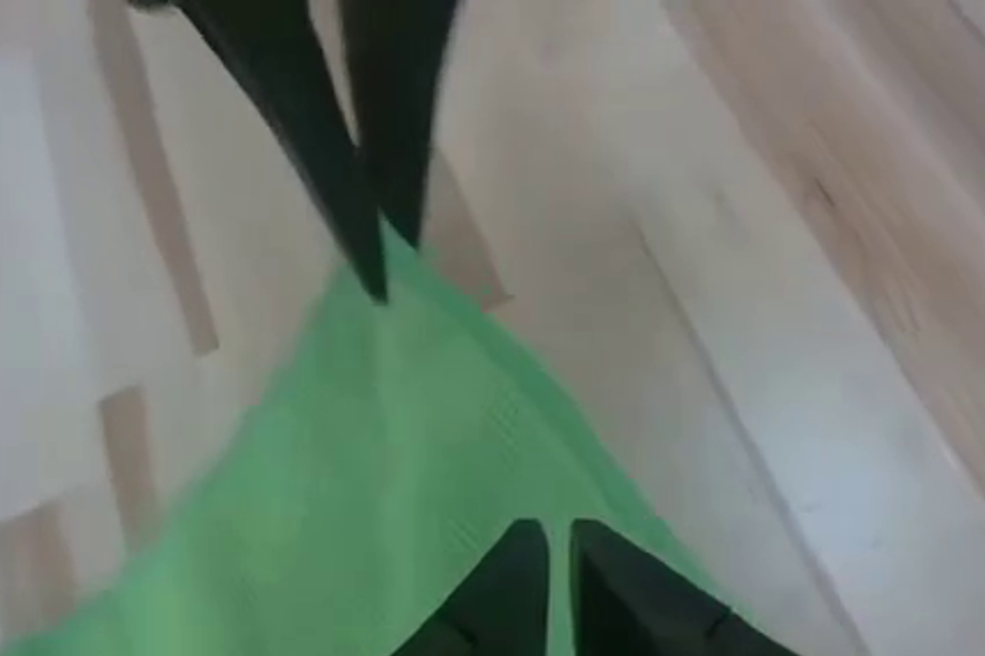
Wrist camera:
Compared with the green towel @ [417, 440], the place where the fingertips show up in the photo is lower.
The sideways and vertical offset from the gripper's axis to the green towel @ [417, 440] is 29 mm to the left and 23 mm down.
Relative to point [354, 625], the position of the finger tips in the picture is higher.
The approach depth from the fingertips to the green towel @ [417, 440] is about 96 mm.
